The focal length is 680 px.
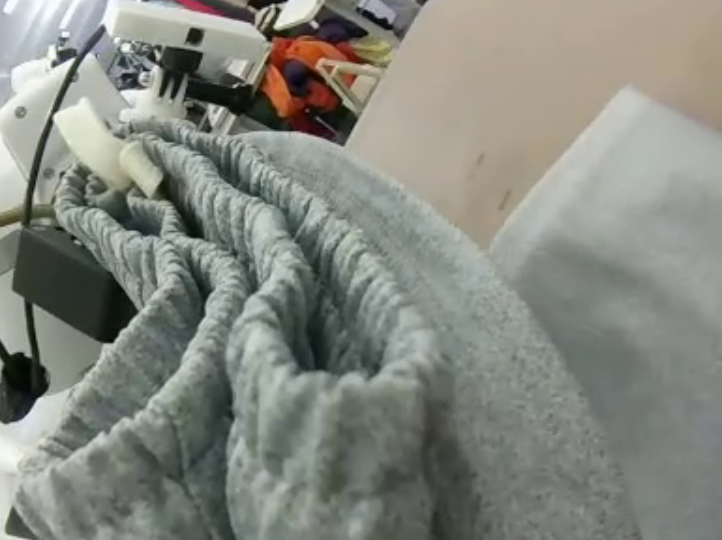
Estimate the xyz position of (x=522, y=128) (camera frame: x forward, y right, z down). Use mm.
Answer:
(406, 99, -88)

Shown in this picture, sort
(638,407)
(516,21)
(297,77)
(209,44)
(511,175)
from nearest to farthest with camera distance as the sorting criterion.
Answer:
(638,407) < (209,44) < (511,175) < (516,21) < (297,77)

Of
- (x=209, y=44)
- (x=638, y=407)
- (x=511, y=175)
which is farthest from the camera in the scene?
(x=511, y=175)

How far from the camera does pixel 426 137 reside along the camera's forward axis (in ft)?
1.763

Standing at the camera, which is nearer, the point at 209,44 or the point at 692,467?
the point at 692,467

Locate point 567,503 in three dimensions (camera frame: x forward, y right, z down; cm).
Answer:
(8.5, 2.8, 3.1)

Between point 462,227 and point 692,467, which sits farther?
point 462,227

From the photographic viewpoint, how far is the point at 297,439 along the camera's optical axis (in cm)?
8.0

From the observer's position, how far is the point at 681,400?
0.718 ft

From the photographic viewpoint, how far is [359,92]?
8.653 ft

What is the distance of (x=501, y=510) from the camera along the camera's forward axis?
0.085 metres

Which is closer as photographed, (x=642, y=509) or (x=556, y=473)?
(x=556, y=473)

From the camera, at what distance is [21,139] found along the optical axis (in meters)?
0.327

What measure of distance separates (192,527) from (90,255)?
0.187 meters

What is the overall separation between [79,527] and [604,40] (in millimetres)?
369

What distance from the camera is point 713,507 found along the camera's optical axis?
18.6 cm

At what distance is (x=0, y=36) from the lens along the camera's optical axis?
4.351 meters

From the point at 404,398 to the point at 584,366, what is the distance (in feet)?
0.693

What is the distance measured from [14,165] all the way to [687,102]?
33.8 centimetres

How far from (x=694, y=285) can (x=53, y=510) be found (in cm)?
22.8

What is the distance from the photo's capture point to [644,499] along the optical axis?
212 mm

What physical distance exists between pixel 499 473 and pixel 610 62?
1.045 ft

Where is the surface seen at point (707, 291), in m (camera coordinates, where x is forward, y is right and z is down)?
(0.228, 0.127, 0.005)
